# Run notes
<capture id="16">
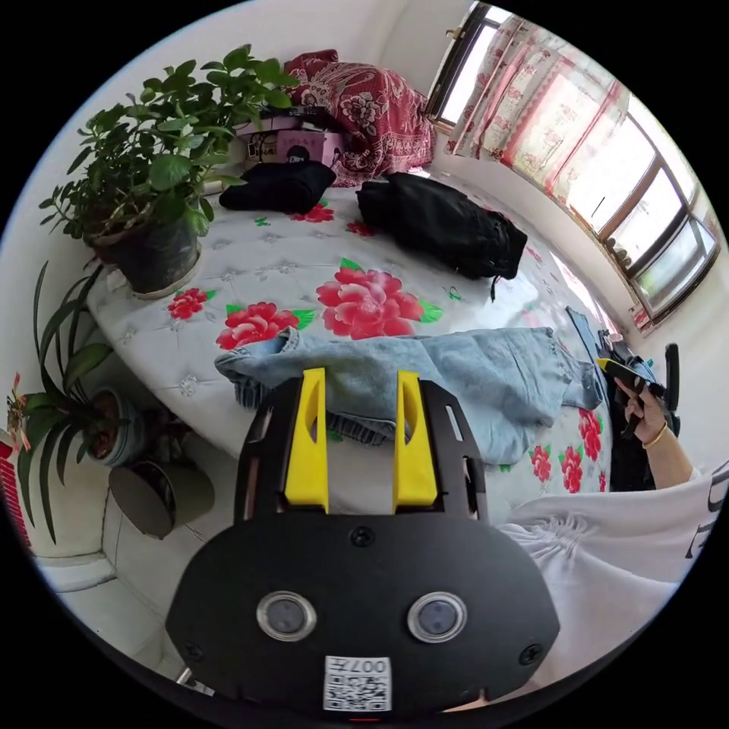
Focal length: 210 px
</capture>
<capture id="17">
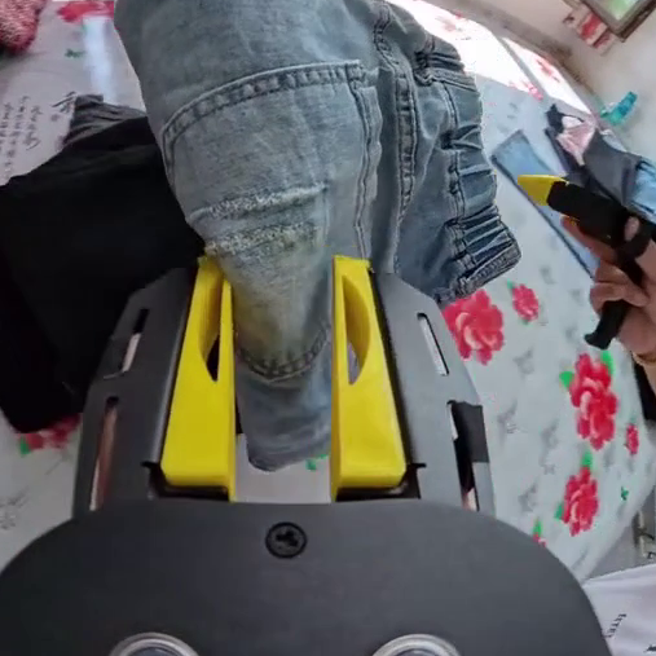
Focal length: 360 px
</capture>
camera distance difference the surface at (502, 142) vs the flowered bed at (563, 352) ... 16.1cm
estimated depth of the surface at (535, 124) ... 101.0cm
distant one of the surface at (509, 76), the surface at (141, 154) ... the surface at (509, 76)
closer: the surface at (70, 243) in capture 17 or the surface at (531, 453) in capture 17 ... the surface at (70, 243) in capture 17
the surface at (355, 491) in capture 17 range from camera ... 7.0cm
